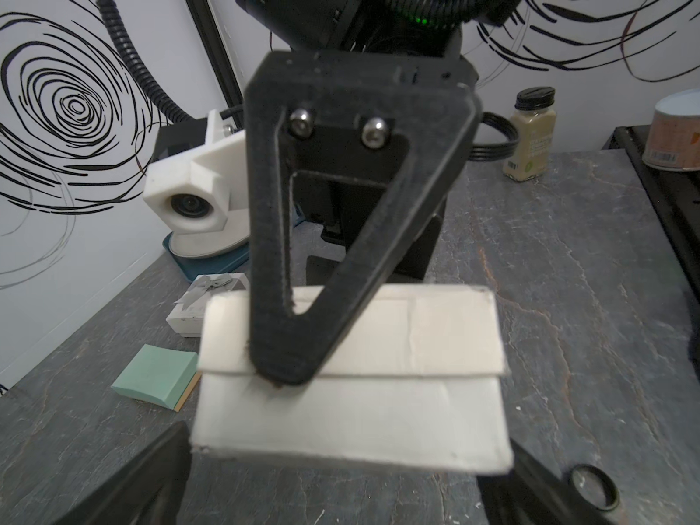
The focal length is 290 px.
Query: the move, not forward, that aims the claw at the white lidded box seen at column 348, row 417? Tell me briefly.
Result: Slide 0.3 cm to the right and 2.8 cm up.
Query: How far away from the viewer does the white lidded box seen at column 348, row 417 sit? Tell me briefly.
Result: I'd estimate 6.7 cm.
